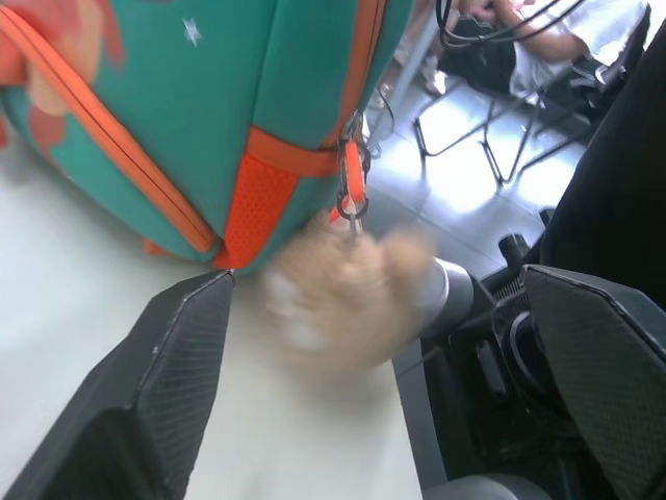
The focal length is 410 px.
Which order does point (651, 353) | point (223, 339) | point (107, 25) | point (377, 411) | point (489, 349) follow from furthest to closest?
point (489, 349) > point (377, 411) > point (107, 25) > point (223, 339) > point (651, 353)

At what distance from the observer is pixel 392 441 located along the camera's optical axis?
23.7 centimetres

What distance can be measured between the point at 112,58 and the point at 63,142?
5.8cm

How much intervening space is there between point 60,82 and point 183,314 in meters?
0.15

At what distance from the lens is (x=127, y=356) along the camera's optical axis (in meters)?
0.06

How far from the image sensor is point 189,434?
0.235 feet

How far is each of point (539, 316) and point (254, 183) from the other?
125 millimetres

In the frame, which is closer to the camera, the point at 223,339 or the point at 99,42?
the point at 223,339

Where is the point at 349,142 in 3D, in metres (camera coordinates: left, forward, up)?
(-0.007, 0.174, 0.046)

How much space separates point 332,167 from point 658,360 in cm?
14.1

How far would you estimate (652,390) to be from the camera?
0.06 meters

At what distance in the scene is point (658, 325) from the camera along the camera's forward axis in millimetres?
67

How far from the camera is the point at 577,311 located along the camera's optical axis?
81 mm

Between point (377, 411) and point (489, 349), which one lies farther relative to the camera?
point (489, 349)

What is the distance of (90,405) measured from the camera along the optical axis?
0.06m

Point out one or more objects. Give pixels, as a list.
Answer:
- toy (342, 301)

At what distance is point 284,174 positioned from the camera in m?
0.18

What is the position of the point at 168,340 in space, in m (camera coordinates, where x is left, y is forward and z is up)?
(0.026, 0.066, -0.014)
